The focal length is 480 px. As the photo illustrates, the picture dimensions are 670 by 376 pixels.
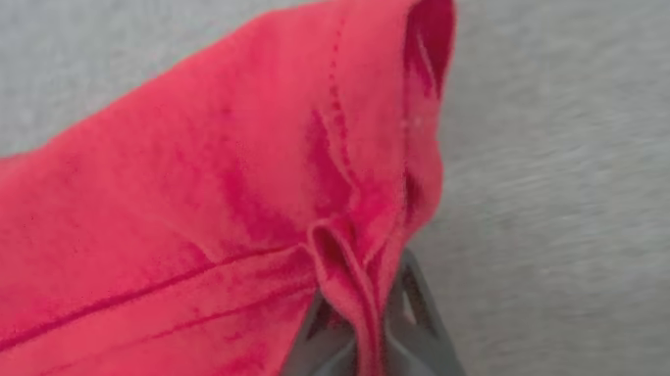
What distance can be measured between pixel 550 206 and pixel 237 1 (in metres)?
0.12

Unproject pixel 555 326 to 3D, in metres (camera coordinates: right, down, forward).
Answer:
(0.060, 0.038, 0.128)

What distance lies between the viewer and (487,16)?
5.77 inches

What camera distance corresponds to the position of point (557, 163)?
0.13 meters

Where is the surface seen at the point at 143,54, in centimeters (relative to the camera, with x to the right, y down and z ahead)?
(-6.6, -4.6, 17.0)

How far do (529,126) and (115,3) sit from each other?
15.1cm

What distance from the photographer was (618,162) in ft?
0.43

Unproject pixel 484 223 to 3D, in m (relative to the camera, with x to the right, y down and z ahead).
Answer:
(0.043, 0.010, 0.136)

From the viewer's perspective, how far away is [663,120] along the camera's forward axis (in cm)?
13.1

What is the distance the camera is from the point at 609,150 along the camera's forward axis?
0.434ft

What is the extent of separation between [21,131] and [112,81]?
0.04 meters

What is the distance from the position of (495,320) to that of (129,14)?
160 millimetres

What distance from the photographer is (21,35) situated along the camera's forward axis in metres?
0.18

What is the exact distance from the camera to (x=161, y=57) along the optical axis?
0.17 metres

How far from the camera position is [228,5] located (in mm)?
168

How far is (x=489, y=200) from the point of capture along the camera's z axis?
0.448 feet

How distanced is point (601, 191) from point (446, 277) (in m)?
0.05
